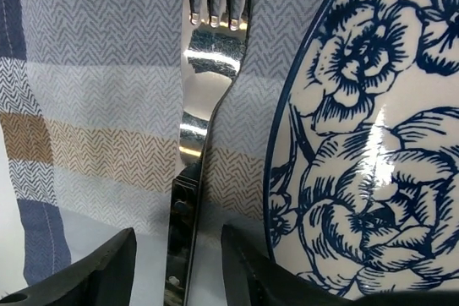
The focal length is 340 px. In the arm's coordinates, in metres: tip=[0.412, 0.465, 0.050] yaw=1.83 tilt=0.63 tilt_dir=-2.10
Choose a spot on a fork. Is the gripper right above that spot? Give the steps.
Fork: at (193, 180)
Going straight down, the gripper lands at: (180, 232)
Error right in the image ≈ 0.007 m
Error up in the image ≈ 0.028 m
Image right, in the arm's axes = (cos(yaw), sin(yaw)) = (cos(1.83), sin(1.83)) = (-0.256, 0.967)
Image up, in the arm's axes = (-sin(yaw), cos(yaw)) = (-0.967, -0.256)
Move = error right × image right + error up × image up = 0.007 × (-0.256, 0.967) + 0.028 × (-0.967, -0.256) = (-0.029, 0.000) m
Target = tip + move = (0.412, 0.465) + (-0.029, 0.000) = (0.383, 0.465) m
Length of the move = √((-0.029)² + 0.000²) = 0.029 m
Lined up (within 0.02 m)? 0.029 ≥ 0.02, so no
